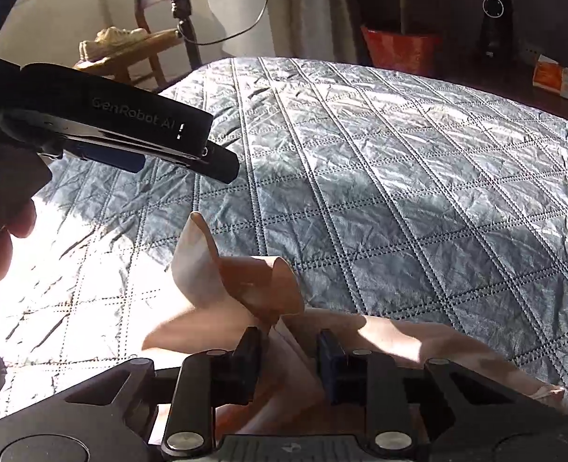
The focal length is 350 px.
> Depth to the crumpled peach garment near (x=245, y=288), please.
0.163 m
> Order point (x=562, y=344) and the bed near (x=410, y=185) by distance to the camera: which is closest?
point (x=562, y=344)
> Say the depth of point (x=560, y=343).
0.153 m
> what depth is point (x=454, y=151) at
0.302 m
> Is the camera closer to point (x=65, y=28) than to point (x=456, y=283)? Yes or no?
no
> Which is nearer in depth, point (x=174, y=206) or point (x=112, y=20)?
point (x=174, y=206)
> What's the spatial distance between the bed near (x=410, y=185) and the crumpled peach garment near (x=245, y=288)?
0.173 m
